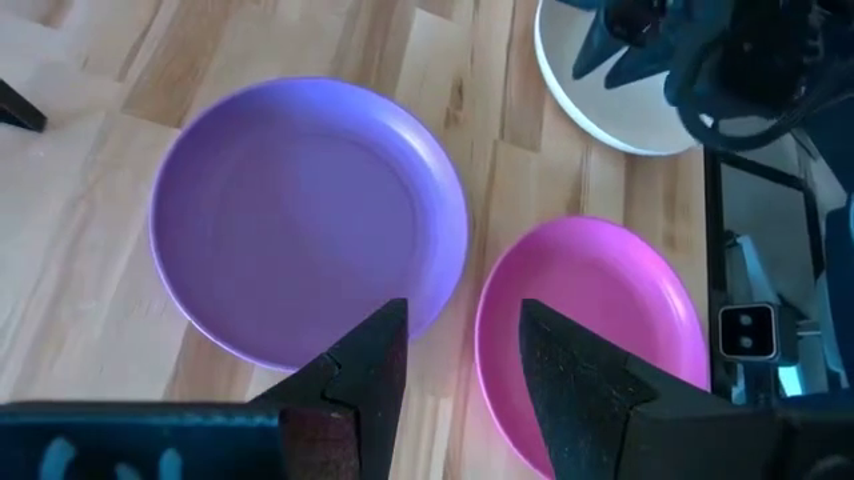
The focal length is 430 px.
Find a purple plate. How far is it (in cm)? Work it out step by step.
Position in the image: (310, 220)
Endpoints: (157, 259), (456, 177)
Span in the image = sqrt((456 - 157)**2 + (259 - 177)**2) = 310 px
Actual span ~ 19.6 cm
Depth = focal length * actual span / span in the image = 430 * 19.6 / 310 = 27.2 cm
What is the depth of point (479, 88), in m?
0.374
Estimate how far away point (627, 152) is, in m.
0.407
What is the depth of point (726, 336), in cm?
36.1
